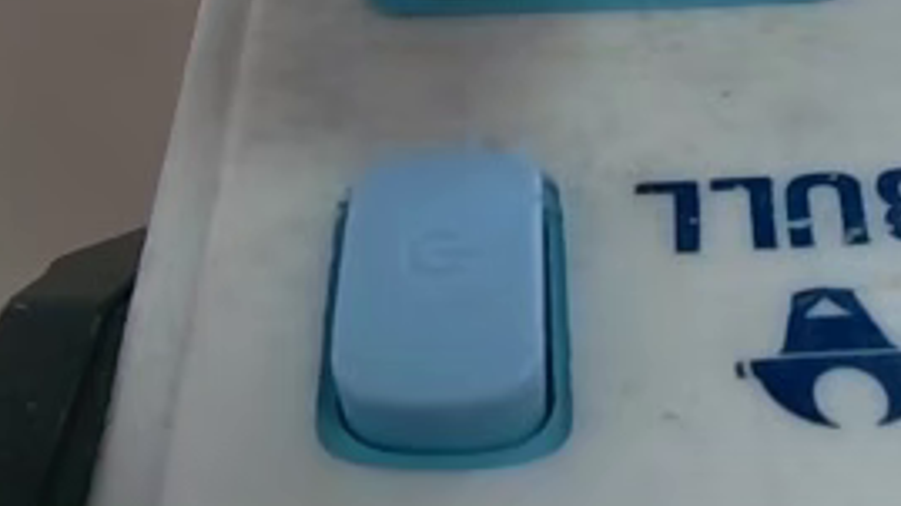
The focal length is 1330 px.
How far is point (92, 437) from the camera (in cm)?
7.3
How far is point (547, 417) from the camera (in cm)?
6.8
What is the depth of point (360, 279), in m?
0.071
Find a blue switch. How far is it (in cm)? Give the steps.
Position in the image: (447, 296)
Edge pixels: (333, 306), (557, 306)
Size in pixels = 557 - 333 = 224 px
Actual size ≈ 1.2 cm
Depth = focal length * actual size / size in pixels = 1330 * 1.2 / 224 = 7.1 cm
